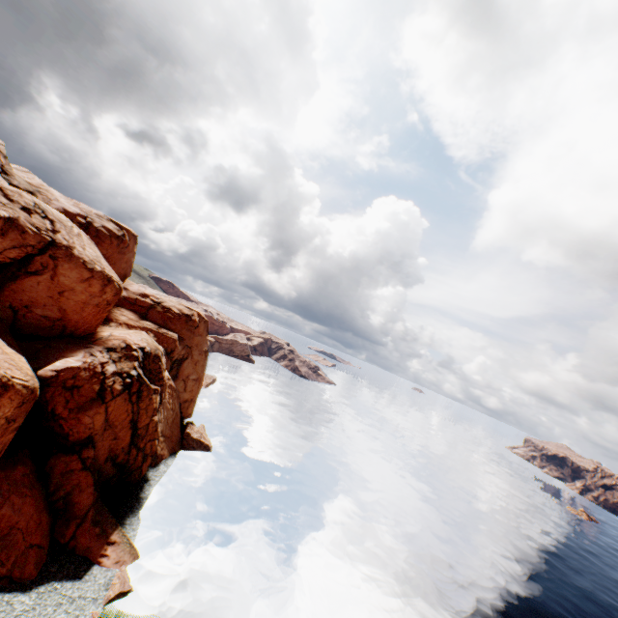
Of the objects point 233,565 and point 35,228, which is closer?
point 35,228

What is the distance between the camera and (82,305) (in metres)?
33.4

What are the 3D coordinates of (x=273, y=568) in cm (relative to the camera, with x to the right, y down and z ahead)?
(-375, 2761, 3291)

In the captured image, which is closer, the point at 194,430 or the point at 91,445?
the point at 91,445

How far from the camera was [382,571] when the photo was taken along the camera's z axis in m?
39.2

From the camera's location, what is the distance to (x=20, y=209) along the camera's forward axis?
2942 centimetres

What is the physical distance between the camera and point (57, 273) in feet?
102

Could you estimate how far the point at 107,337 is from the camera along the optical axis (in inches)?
1384

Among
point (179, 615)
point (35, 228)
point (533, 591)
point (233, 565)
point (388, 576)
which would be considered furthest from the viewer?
point (533, 591)

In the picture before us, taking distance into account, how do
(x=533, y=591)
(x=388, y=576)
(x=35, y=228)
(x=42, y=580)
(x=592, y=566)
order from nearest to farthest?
1. (x=42, y=580)
2. (x=35, y=228)
3. (x=388, y=576)
4. (x=533, y=591)
5. (x=592, y=566)

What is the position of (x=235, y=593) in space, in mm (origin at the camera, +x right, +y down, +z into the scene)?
(-6802, 26186, 28453)

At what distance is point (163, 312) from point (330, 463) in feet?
147

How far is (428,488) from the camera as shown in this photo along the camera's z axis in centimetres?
7331

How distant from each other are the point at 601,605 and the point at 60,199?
103 meters

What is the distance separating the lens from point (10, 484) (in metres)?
22.9

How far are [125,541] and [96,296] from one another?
24.3 meters

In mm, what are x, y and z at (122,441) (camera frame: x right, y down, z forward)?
(-20030, 14233, 33125)

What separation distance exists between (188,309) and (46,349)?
28668 millimetres

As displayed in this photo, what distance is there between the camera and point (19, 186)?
107 ft

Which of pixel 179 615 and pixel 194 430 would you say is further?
pixel 194 430

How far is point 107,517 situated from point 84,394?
1140 centimetres

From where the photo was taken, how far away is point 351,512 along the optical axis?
49781 mm

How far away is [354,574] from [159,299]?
49016mm
